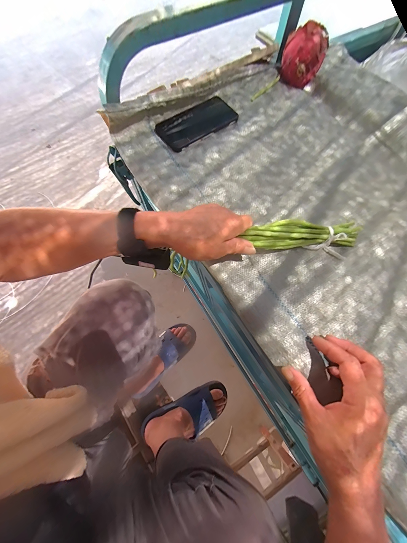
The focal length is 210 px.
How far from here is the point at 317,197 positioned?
0.409m

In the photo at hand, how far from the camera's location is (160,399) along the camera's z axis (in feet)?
2.162

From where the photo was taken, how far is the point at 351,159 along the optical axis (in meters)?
0.451

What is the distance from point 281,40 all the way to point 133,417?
106.7 centimetres

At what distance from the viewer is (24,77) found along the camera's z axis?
5.602ft

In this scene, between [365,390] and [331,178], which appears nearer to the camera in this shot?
[365,390]

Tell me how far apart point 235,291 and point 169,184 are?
0.772 feet

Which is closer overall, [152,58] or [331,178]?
[331,178]

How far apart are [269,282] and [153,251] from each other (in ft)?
0.617

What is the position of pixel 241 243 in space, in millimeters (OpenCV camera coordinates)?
(56, -41, 313)

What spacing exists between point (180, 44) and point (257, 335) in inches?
110.16

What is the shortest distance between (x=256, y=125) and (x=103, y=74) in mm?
315

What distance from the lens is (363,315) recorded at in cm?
32.7

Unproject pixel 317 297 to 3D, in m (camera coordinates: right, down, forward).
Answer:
(0.176, 0.039, 0.327)

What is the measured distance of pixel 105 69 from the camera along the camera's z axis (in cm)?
38.8

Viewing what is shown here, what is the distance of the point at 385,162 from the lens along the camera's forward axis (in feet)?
1.498

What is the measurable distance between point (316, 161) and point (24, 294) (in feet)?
4.883

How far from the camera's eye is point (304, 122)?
482 mm

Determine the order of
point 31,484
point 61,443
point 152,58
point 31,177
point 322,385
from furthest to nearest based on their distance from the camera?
point 152,58 > point 31,177 > point 322,385 > point 61,443 > point 31,484

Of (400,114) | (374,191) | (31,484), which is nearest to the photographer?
(31,484)

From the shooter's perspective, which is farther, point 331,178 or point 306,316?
point 331,178

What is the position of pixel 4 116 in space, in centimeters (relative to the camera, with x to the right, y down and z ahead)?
(-142.1, -110.4, 151.5)

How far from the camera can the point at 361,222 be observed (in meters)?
0.393
